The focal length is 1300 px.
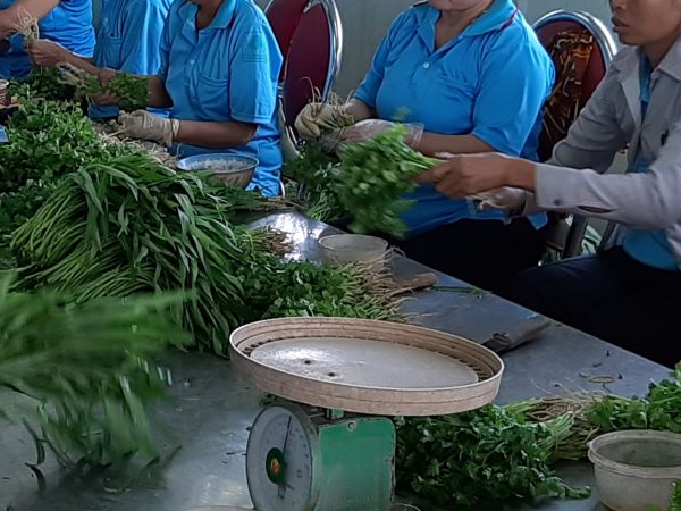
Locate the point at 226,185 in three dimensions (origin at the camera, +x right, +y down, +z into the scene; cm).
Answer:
(-29, -18, 327)

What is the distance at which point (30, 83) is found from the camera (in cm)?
453

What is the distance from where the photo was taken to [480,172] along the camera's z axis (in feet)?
10.0

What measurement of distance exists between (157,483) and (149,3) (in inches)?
129

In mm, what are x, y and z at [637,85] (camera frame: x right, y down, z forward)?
(738, -427, 3395)

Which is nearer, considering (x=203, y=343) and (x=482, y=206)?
(x=203, y=343)

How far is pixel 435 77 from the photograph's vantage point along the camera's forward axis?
390 cm

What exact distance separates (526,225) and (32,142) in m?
1.44

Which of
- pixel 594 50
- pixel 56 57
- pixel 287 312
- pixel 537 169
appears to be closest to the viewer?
pixel 287 312

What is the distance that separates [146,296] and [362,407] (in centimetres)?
72

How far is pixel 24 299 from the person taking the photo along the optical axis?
6.54 feet

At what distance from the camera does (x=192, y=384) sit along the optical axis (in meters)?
2.38

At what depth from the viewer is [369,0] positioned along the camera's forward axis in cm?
762

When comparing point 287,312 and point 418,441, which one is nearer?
point 418,441

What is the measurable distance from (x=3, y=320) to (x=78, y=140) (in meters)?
1.42

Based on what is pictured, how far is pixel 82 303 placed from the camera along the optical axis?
233cm

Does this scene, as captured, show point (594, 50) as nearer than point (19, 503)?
No

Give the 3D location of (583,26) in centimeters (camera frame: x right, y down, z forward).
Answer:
(76, -72, 422)

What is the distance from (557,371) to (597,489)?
18.0 inches

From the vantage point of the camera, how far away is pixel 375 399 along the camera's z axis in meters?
1.71

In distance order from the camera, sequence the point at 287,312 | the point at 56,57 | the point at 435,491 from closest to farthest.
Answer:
the point at 435,491 < the point at 287,312 < the point at 56,57

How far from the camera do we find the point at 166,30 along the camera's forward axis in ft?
16.1

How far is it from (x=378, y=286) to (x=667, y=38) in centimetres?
105
